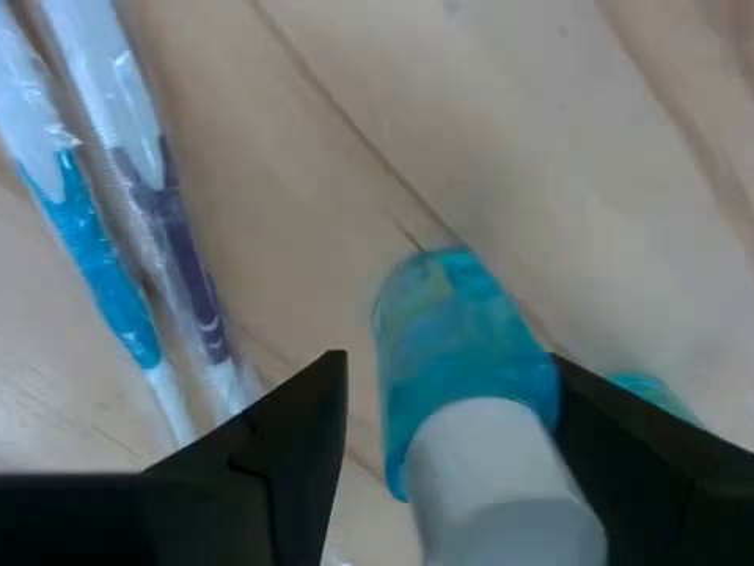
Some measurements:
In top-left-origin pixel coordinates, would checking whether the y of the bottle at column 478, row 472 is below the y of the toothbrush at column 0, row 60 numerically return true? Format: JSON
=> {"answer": "no"}
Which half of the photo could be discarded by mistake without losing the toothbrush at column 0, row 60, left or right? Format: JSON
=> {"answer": "right"}
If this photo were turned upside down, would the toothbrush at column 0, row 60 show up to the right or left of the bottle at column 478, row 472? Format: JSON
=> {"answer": "right"}
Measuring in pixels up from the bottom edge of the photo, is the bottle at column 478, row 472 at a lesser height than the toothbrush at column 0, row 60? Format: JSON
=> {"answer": "yes"}
